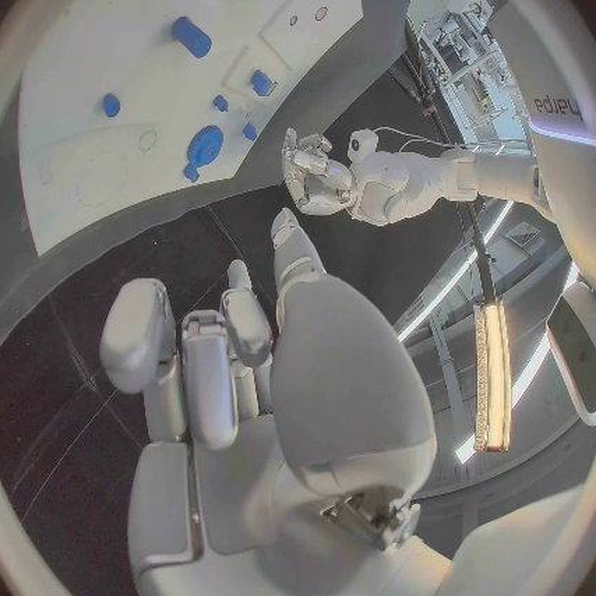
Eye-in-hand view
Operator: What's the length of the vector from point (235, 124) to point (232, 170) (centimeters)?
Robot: 12.8 centimeters.
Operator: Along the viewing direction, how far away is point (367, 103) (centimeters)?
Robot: 56.3 centimeters.
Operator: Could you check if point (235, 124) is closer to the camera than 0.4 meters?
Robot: Yes.
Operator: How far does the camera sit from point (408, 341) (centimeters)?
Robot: 251.7 centimeters.
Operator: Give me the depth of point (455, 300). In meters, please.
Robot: 2.714 meters.
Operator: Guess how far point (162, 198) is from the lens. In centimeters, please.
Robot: 24.2 centimeters.
